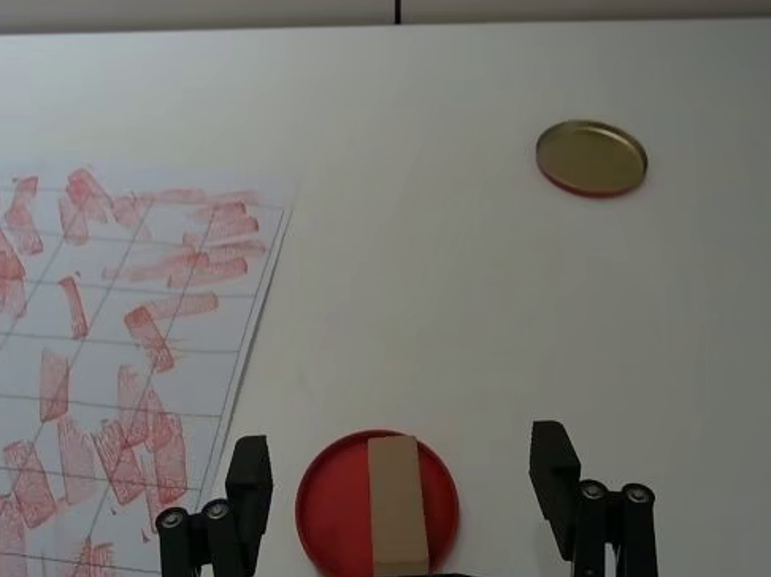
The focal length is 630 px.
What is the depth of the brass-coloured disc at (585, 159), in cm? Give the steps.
Physical size ≈ 6.4 cm
Edges: (537, 159), (646, 159)
Size in the image = 646 − 537 = 109 px
Distance = focal length × physical size ÷ size in the image = 630 × 6.4 ÷ 109 = 37.0 cm
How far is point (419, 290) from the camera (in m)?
0.31
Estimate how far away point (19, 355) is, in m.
0.29
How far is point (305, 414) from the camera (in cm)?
27.2
